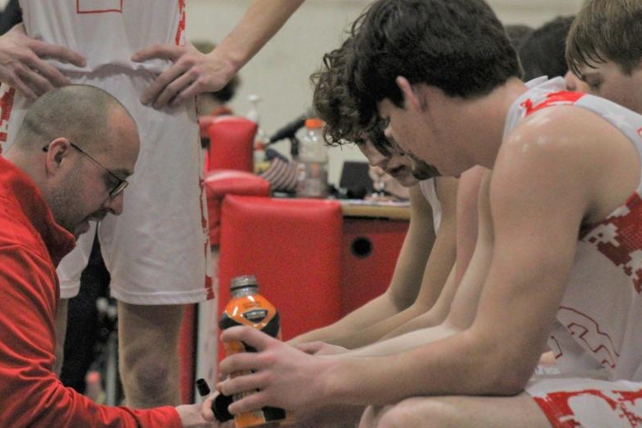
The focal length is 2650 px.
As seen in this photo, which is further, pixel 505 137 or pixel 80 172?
pixel 80 172

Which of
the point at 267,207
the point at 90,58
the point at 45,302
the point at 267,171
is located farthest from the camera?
the point at 267,171

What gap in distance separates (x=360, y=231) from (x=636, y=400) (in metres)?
3.44

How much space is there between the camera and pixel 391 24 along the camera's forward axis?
3845mm

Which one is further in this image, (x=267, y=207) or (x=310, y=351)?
(x=267, y=207)

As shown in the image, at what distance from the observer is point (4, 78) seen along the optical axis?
17.1ft

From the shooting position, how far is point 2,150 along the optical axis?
5.20 meters

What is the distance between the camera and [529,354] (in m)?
3.51

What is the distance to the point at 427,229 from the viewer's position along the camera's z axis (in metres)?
5.69

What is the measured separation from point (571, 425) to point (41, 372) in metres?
0.96

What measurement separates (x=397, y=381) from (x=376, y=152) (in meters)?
1.57

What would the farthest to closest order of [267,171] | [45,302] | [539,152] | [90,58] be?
[267,171] → [90,58] → [45,302] → [539,152]

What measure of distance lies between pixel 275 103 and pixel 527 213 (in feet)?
46.5

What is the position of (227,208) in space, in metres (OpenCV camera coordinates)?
(-0.24, -0.01, 6.79)

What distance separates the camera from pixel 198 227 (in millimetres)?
5363

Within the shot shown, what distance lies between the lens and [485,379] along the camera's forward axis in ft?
11.6

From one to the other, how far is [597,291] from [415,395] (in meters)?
0.30

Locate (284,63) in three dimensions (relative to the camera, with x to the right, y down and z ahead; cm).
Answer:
(-24, -100, 1760)

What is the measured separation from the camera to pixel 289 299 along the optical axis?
6.75 metres

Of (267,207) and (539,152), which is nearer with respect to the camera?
(539,152)

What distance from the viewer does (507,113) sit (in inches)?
149

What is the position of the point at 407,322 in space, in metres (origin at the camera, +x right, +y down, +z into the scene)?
(0.17, 0.21, 5.05)

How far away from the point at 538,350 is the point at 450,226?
5.82ft
